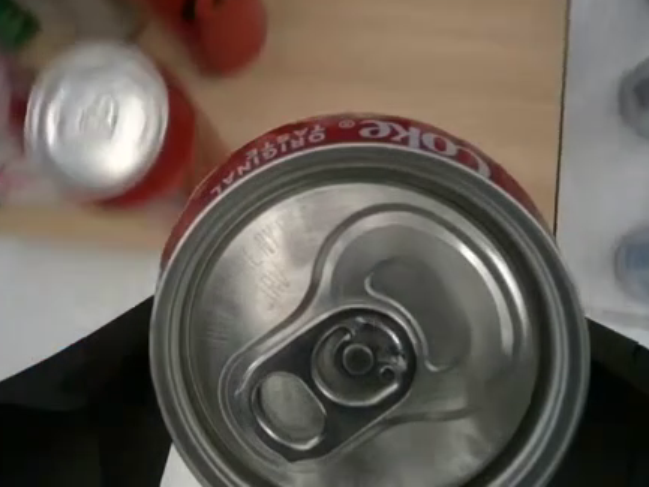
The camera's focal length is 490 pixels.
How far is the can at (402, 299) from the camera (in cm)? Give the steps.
True size ≈ 6.1 cm
Edge pixels: (155, 299), (577, 299)
Apparent size = 577 − 155 = 422 px
Distance = focal length × true size / apparent size = 490 × 6.1 / 422 = 7.1 cm
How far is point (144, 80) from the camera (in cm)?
17.6
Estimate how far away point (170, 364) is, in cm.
7.4
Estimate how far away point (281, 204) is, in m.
0.07
